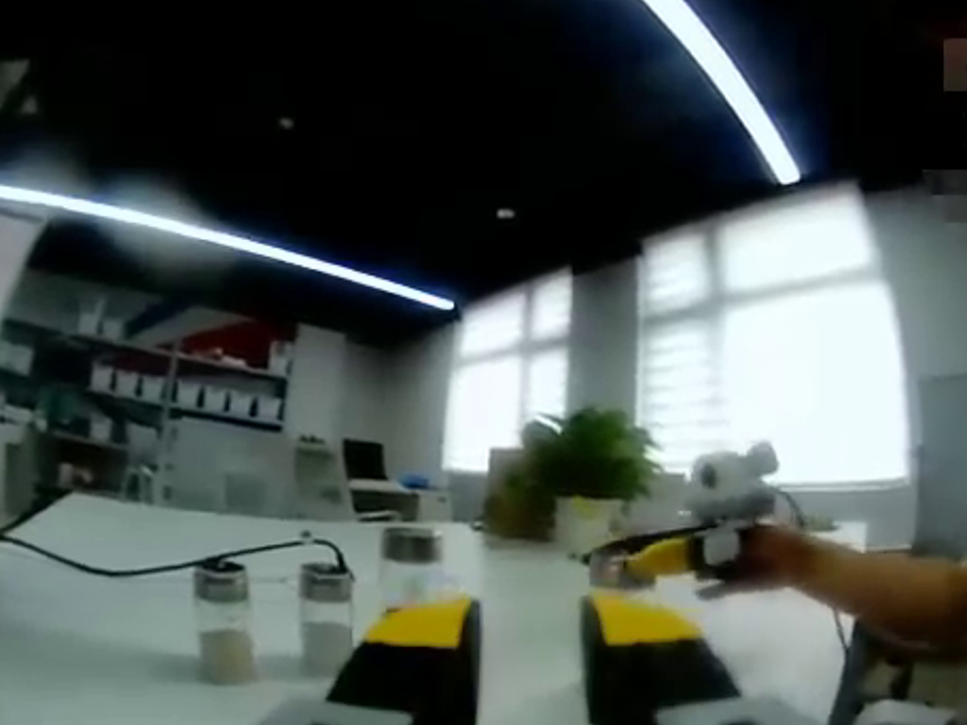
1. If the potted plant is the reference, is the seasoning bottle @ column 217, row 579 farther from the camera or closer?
closer
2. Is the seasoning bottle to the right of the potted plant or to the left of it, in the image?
left
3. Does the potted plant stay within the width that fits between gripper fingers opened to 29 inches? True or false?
true
